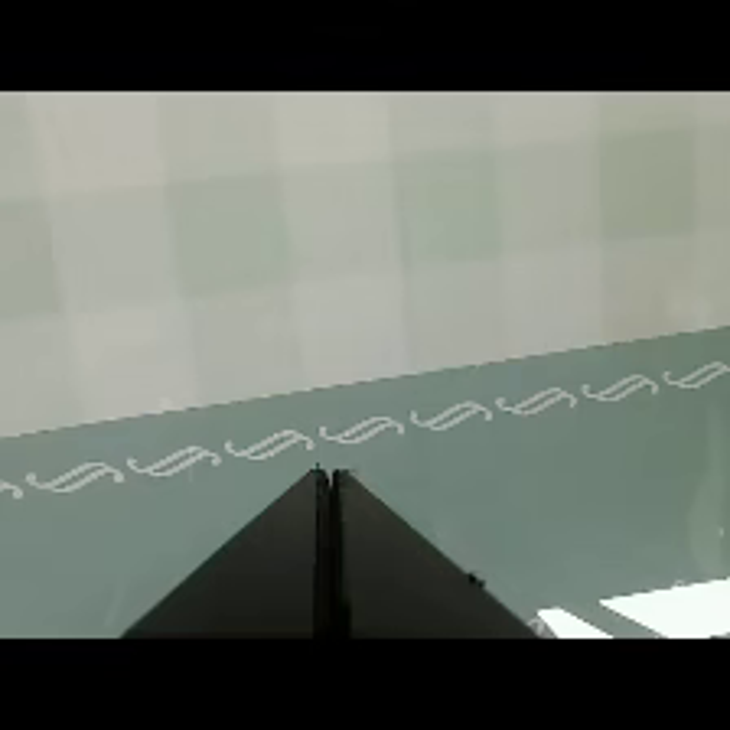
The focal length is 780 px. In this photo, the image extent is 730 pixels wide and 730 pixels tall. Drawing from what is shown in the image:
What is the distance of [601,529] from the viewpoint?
1.059ft

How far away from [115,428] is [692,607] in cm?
25.2

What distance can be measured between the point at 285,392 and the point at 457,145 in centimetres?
10.9

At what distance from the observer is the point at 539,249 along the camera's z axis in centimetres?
29.4

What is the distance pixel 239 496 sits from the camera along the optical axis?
29.2 centimetres

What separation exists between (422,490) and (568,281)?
9.8cm

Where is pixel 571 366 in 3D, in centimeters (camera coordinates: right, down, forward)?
(9.1, -0.4, 30.7)

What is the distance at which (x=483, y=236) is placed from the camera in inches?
11.39

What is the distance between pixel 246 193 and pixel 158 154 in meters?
0.032

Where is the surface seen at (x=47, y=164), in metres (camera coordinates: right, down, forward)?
(-0.096, -0.070, 0.256)

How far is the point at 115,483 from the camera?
0.282 m

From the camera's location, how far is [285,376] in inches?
11.26

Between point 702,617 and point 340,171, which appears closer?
point 340,171

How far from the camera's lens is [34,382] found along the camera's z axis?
0.270 meters

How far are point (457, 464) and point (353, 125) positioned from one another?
133mm

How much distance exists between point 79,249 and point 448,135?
0.134 metres

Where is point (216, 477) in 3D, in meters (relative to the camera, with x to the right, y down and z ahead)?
(-0.046, 0.037, 0.289)

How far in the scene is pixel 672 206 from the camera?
301 millimetres

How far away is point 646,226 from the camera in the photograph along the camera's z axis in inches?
11.83

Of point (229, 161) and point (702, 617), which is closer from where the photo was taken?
point (229, 161)
